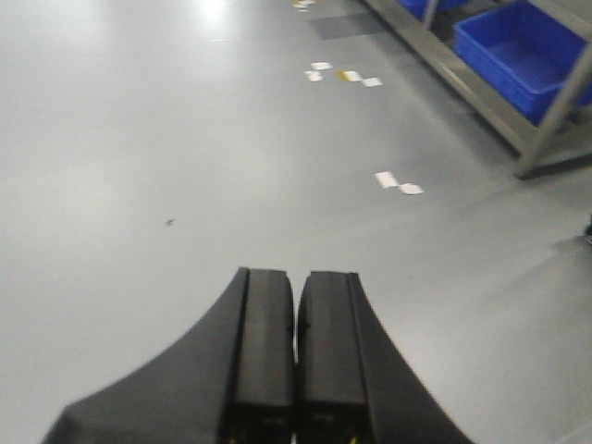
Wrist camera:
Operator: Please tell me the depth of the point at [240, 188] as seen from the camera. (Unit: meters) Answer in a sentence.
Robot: It's about 1.44 metres away.
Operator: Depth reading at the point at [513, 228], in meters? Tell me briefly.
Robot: Looks like 1.42 metres.
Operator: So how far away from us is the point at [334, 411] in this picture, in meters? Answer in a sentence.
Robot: The depth is 0.08 metres.
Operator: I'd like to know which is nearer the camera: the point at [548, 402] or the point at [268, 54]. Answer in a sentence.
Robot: Pretty sure it's the point at [548, 402].
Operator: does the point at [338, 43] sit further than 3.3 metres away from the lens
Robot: no
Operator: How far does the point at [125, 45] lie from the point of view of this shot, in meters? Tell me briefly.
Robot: Approximately 1.91 metres.
